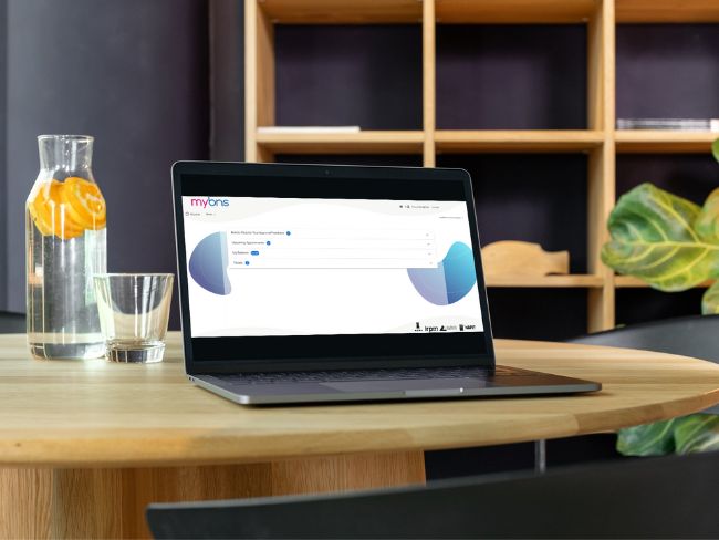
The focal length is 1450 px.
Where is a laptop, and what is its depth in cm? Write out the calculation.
Pixel: (335, 284)
Edge pixels: (176, 238), (597, 384)
Apparent size = √((597 - 176)² + (384 - 238)²) = 446 px
Actual size ≈ 46.9 cm
Depth = focal length · actual size / apparent size = 1450 · 46.9 / 446 = 152.5 cm
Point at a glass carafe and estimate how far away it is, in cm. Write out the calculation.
Pixel: (65, 250)
Edge pixels: (63, 356), (65, 135)
Apparent size = √((65 - 63)² + (356 - 135)²) = 221 px
Actual size ≈ 24.2 cm
Depth = focal length · actual size / apparent size = 1450 · 24.2 / 221 = 158.8 cm
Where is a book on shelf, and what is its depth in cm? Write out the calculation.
Pixel: (309, 130)
Edge pixels: (257, 130), (360, 130)
Apparent size = 360 - 257 = 103 px
Actual size ≈ 22.7 cm
Depth = focal length · actual size / apparent size = 1450 · 22.7 / 103 = 319.6 cm
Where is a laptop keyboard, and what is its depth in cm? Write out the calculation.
Pixel: (362, 375)
Edge pixels: (218, 377), (525, 373)
Apparent size = √((525 - 218)² + (377 - 373)²) = 307 px
Actual size ≈ 30.2 cm
Depth = focal length · actual size / apparent size = 1450 · 30.2 / 307 = 142.6 cm
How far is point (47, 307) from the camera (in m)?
1.583
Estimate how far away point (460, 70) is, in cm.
359.1
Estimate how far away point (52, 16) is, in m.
3.229
